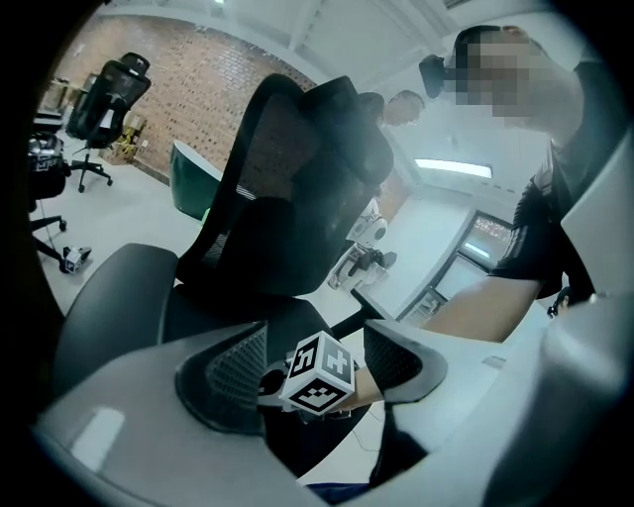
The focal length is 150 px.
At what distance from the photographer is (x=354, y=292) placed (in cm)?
52.5

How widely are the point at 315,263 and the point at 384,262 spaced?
2382 millimetres

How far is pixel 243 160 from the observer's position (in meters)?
0.274

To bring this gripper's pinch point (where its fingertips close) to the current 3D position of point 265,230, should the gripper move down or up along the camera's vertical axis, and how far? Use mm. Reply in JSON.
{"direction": "up", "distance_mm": 110}

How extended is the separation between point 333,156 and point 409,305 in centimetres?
288.1

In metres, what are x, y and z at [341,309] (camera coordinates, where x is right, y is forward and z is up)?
(0.336, 2.079, -0.838)

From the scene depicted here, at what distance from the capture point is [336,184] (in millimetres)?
454

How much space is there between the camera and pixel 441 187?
96.87 inches

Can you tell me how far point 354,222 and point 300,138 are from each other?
0.362 meters

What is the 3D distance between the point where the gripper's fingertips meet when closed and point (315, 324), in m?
0.461

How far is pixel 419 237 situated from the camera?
100.47 inches

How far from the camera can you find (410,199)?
298.6cm

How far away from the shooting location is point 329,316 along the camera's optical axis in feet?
5.693

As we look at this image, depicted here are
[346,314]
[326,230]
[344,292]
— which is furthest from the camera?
[344,292]

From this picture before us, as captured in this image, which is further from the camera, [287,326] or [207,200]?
[207,200]

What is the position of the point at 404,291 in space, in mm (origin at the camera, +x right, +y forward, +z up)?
(1543, 2411, -711)

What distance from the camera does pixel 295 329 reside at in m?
0.448

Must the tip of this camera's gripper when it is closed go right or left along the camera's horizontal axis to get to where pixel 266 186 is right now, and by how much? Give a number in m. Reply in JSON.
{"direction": "left", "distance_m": 0.131}

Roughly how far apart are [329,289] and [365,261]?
0.777m

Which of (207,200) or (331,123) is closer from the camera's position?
(331,123)

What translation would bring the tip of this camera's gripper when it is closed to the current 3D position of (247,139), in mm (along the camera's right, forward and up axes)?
(-160, 149, 296)

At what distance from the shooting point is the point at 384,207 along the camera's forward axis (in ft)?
9.898

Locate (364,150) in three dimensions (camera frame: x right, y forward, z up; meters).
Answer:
(0.144, 0.406, 0.320)

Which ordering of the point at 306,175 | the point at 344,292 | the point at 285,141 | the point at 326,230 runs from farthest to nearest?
the point at 344,292 > the point at 326,230 > the point at 306,175 > the point at 285,141

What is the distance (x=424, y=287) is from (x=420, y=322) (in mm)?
652

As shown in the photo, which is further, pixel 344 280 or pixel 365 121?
pixel 344 280

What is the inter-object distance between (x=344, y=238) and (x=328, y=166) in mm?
271
